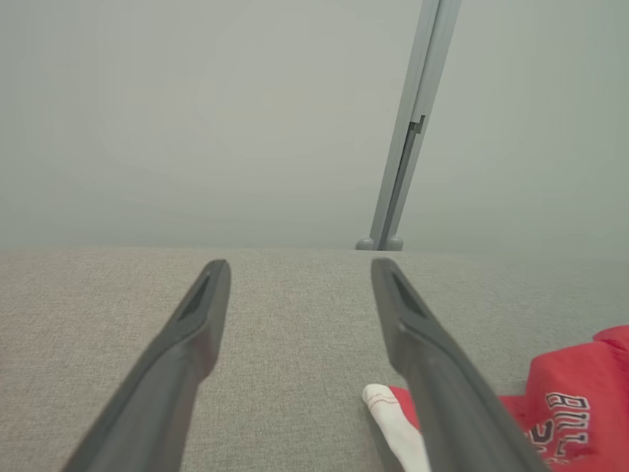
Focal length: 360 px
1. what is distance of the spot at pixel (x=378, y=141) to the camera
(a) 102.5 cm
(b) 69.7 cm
(b)
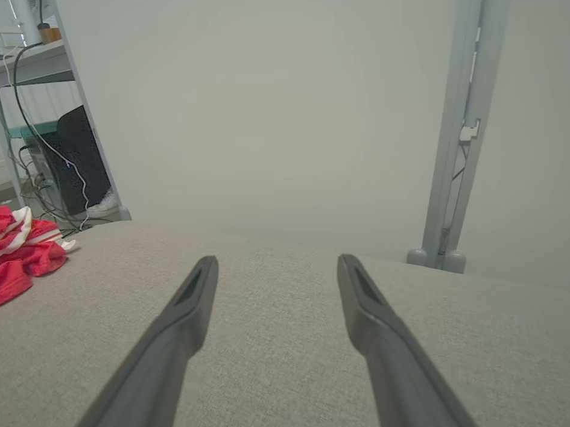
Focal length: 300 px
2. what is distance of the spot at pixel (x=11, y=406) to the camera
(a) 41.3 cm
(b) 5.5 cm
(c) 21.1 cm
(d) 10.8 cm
(c)
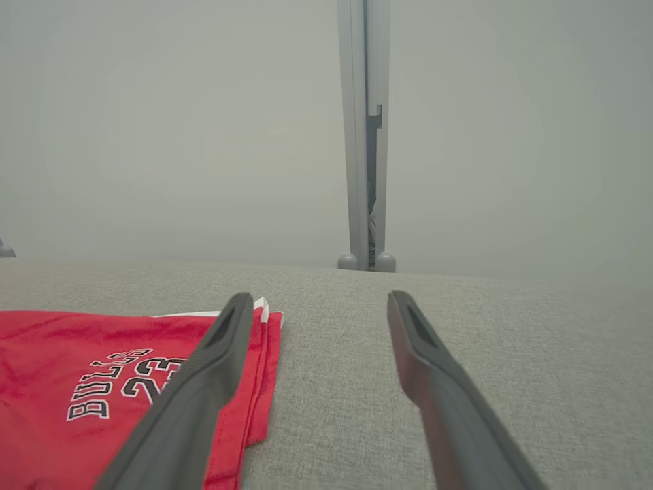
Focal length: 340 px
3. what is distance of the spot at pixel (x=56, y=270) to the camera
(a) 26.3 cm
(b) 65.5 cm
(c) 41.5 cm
(c)
